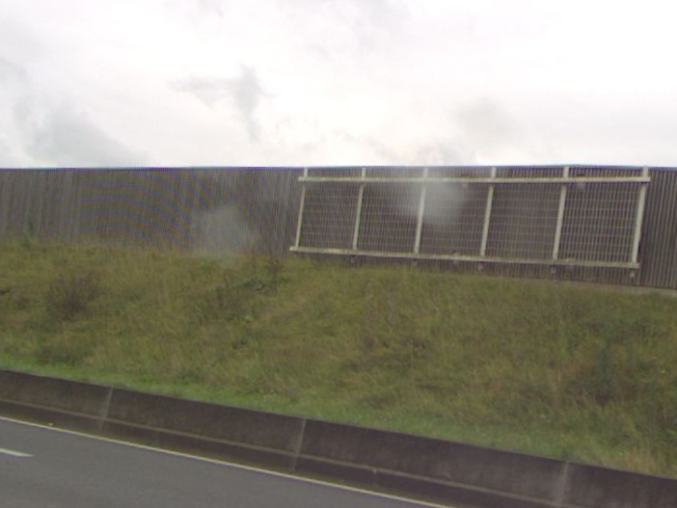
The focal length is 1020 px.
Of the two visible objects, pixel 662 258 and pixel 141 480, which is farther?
pixel 662 258

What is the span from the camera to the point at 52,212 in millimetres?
37302

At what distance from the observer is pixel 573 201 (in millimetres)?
24594

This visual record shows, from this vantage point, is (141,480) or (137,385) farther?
(137,385)

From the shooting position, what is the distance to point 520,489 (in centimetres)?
1474

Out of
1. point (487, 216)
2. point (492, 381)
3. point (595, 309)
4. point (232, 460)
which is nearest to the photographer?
point (232, 460)

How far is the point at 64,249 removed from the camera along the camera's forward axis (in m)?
34.3

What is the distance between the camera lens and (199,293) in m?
28.2

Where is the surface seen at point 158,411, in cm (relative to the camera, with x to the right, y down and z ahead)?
(-338, 290, 1985)

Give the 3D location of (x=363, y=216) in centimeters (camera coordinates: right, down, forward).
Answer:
(76, -97, 2861)

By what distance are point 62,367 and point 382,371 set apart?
872 cm

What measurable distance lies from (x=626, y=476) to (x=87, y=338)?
17.1 m

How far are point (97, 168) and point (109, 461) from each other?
21.9 m

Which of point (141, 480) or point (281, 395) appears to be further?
point (281, 395)

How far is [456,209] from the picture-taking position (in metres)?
26.8

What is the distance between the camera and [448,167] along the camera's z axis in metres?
27.2

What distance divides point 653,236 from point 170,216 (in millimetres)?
16171

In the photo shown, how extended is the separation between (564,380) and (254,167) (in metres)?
14.9

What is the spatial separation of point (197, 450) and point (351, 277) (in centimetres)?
883

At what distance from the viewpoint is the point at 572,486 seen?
14268mm

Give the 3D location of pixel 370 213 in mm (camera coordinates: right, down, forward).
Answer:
(927, -1041, 28566)

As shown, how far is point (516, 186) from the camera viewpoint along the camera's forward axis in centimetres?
2575

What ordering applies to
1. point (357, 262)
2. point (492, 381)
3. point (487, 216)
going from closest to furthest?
point (492, 381)
point (487, 216)
point (357, 262)
